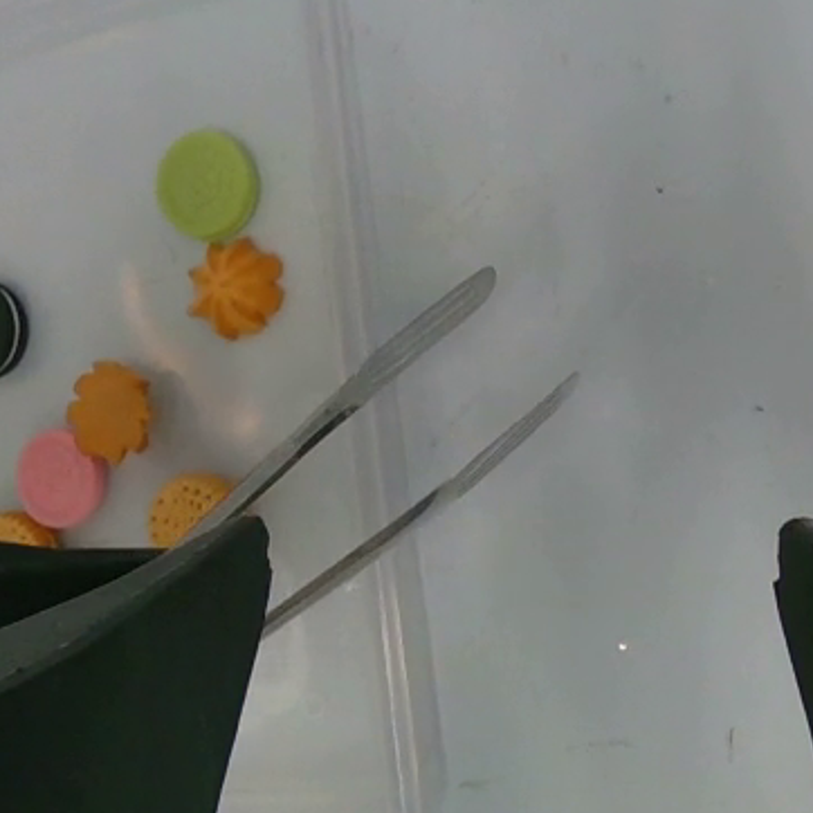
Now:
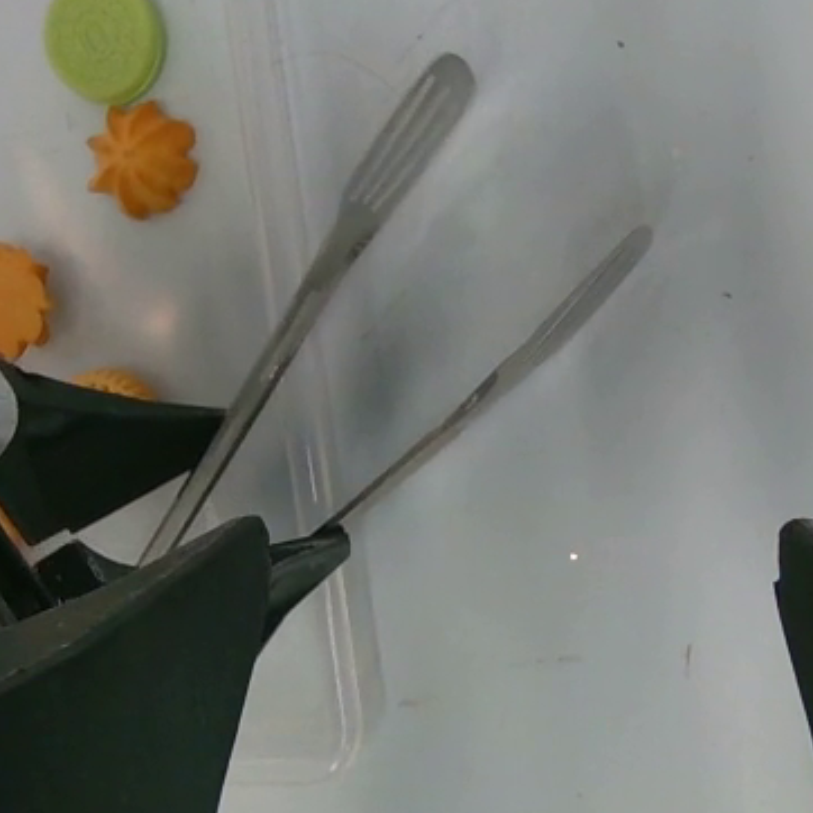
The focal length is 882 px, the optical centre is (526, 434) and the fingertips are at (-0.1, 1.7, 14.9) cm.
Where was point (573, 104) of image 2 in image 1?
[618, 241]
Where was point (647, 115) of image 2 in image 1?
[684, 249]
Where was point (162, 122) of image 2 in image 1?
[255, 256]
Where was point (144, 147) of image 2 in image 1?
[238, 278]
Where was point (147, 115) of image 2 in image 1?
[241, 251]
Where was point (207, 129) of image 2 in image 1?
[293, 261]
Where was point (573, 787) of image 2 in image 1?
out of view
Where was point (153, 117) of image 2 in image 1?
[247, 252]
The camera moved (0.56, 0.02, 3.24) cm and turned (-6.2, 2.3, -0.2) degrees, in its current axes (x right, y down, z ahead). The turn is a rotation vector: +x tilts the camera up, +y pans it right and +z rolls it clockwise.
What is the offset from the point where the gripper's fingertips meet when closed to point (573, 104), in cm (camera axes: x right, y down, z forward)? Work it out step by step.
Same point in image 1: (618, 241)
Lens distortion: small
Corrected for the turn = (618, 241) rotated by (6.2, -2.3, 0.2) degrees = (585, 139)
Shift in y = 139 - 104 = 35 px
Pixels from centre = 139 - 434 = -295 px
Depth = (focal length * move down - pixels from centre * move ahead) / shift = (882 * 0.02 - (-295) * 3.24) / 35 = (17.64 - (-955.8)) / 35 = 973.44 / 35 = 27.8 cm
Right of the camera = (x - centre x) * depth / focal length = (573 - 526) * 27.8 / 882 = 1.5 cm
Down from the camera = (y - centre y) * depth / focal length = (104 - 434) * 27.8 / 882 = -10.4 cm
From the fingertips = (right, down, depth) - fingertips = (1.5, -10.4, 27.8) - (-0.1, 1.7, 14.9) = (1.6, -12.1, 12.9) cm
Would closing now pinch that exact spot? no
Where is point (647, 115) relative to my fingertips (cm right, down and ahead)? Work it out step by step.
Same point in image 1: (684, 249)
Lens distortion: small
Corrected for the turn = (684, 249) rotated by (6.2, -2.3, 0.2) degrees = (653, 149)
Shift in y = 149 - 115 = 34 px
Pixels from centre = 149 - 434 = -285 px
Depth = (focal length * move down - pixels from centre * move ahead) / shift = (882 * 0.02 - (-285) * 3.24) / 34 = (17.64 - (-923.4)) / 34 = 941.04 / 34 = 27.7 cm
Right of the camera = (x - centre x) * depth / focal length = (647 - 526) * 27.7 / 882 = 3.8 cm
Down from the camera = (y - centre y) * depth / focal length = (115 - 434) * 27.7 / 882 = -10.0 cm
From the fingertips = (right, down, depth) - fingertips = (3.8, -10.0, 27.7) - (-0.1, 1.7, 14.9) = (3.9, -11.7, 12.8) cm
Would closing now pinch that exact spot? no
